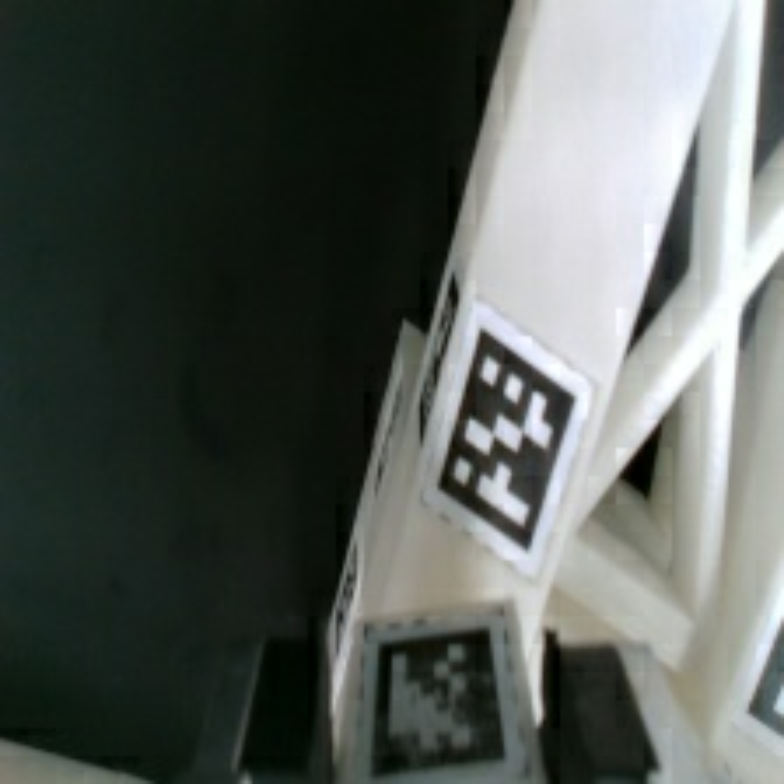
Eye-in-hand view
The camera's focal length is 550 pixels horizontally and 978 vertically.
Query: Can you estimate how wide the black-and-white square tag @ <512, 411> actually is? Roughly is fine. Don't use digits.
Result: three centimetres
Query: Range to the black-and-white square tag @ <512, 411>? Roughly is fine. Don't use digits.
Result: eleven centimetres
